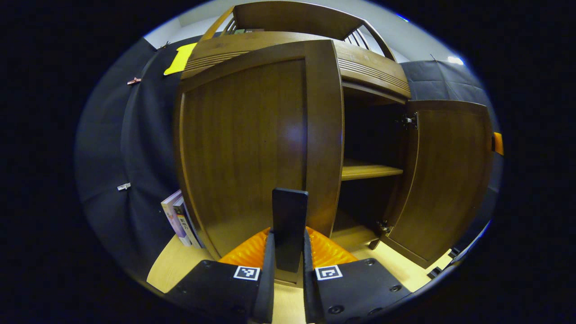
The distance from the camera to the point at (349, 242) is 39.2 cm.
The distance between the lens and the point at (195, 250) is 39.6 cm.
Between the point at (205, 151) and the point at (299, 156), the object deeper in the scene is the point at (205, 151).
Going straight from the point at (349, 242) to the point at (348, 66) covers 57.4 cm.
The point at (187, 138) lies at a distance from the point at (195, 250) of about 52.0 cm.
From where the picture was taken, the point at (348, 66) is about 21.7 cm away.
